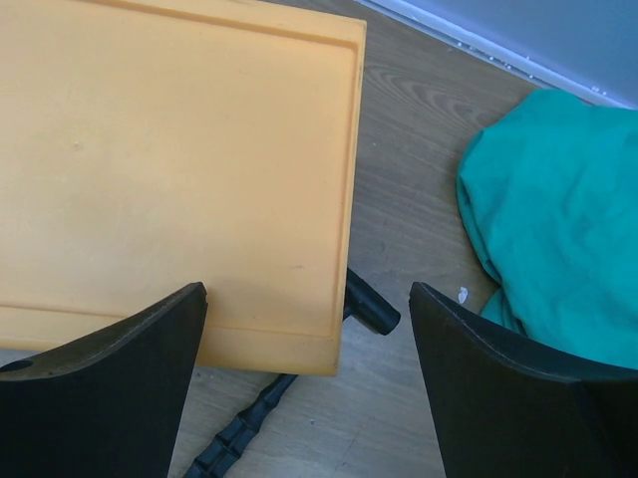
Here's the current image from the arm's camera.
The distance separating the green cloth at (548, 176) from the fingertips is 23.6 cm.
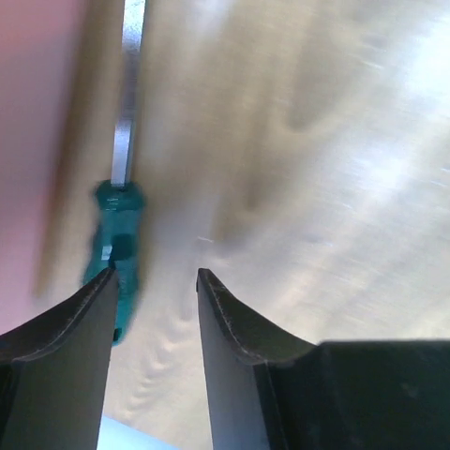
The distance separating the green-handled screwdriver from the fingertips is 3.5 cm.
